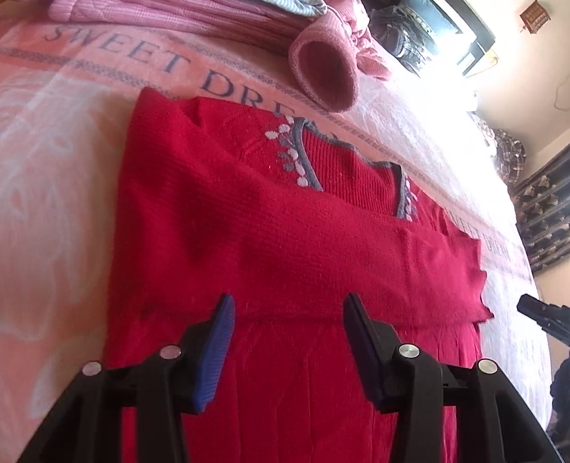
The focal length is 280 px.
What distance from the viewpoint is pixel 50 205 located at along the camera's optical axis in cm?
12.1

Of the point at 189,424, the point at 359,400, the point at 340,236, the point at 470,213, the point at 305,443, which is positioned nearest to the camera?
the point at 189,424

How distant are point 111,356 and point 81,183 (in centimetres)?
10.6

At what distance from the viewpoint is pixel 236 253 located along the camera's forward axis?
164 millimetres

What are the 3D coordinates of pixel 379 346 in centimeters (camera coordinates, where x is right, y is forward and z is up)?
(3.1, 8.0, -3.7)

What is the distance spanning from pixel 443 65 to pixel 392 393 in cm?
148.0

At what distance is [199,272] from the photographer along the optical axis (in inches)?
5.99

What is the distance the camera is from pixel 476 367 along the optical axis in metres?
0.062

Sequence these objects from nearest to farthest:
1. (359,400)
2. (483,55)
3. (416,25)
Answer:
(359,400) < (416,25) < (483,55)

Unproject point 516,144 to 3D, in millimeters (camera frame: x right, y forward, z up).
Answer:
(1933, 1612, 721)

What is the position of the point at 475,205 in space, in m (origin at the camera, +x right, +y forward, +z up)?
(0.452, 0.539, 0.060)

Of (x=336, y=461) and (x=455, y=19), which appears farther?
(x=455, y=19)

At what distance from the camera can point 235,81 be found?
264 millimetres

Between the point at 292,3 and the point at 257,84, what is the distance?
0.421 ft

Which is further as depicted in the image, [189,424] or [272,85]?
[272,85]

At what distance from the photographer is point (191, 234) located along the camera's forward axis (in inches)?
6.01

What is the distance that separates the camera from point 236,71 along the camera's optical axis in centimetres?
27.2

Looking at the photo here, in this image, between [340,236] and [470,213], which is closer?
[340,236]

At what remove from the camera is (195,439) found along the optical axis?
108 mm

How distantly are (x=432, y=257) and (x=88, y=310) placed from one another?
31.6cm

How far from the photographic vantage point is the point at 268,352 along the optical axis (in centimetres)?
15.4

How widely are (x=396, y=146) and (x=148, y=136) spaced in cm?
37.4

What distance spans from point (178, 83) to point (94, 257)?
0.177m
